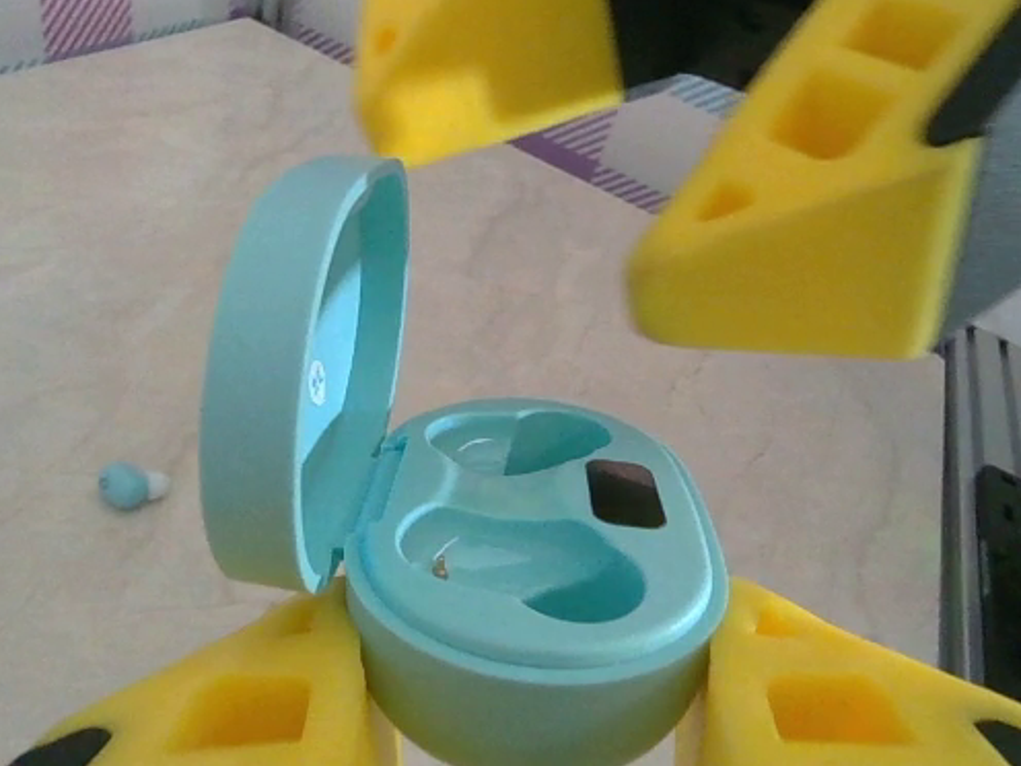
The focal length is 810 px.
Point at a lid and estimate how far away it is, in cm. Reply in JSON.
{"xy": [311, 299], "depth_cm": 6.5}
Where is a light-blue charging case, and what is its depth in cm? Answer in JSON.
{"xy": [527, 544], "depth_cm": 8.5}
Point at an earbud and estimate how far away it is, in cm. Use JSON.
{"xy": [128, 484], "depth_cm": 33.5}
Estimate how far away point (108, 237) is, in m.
0.47
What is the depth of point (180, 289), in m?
0.46
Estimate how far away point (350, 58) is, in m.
0.84
